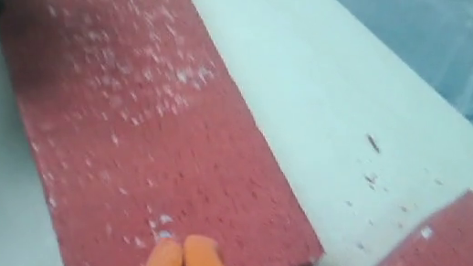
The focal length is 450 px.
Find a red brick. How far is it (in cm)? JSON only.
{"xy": [149, 144], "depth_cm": 22.3}
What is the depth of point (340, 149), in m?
0.288
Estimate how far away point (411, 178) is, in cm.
28.1
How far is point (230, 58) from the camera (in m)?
0.317
